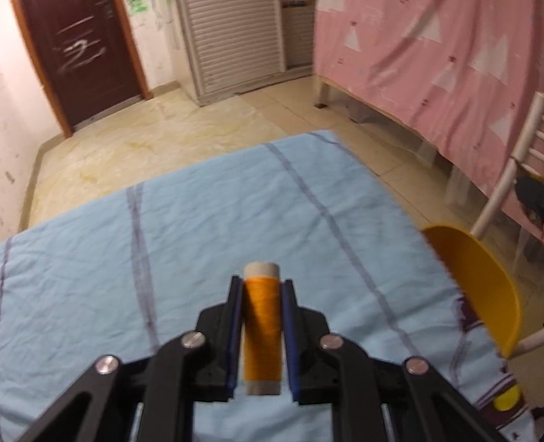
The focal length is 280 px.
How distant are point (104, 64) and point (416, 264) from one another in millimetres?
2629

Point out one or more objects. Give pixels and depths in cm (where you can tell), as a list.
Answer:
- white chair (525, 141)
- yellow bin (480, 290): 34.7 cm
- blue cloth (120, 277): 21.7 cm

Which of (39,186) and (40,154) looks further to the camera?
(40,154)

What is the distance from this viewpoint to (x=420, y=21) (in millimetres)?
925

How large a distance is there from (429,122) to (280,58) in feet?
4.671

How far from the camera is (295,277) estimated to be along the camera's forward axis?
211 millimetres

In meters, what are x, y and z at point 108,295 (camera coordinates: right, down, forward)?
(-0.139, 0.064, 0.205)

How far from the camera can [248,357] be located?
3.93 inches

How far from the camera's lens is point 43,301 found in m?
0.198

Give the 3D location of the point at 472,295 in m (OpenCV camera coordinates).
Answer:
(0.331, 0.120, 0.364)

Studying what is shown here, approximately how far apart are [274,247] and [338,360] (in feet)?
0.527

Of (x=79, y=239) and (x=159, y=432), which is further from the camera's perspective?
(x=79, y=239)

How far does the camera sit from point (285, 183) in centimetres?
27.6

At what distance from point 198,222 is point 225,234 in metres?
0.031

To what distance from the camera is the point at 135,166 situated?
5.171 ft

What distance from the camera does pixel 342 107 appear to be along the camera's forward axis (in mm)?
1838

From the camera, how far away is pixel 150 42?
189.4 centimetres

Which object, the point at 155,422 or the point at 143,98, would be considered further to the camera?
the point at 143,98
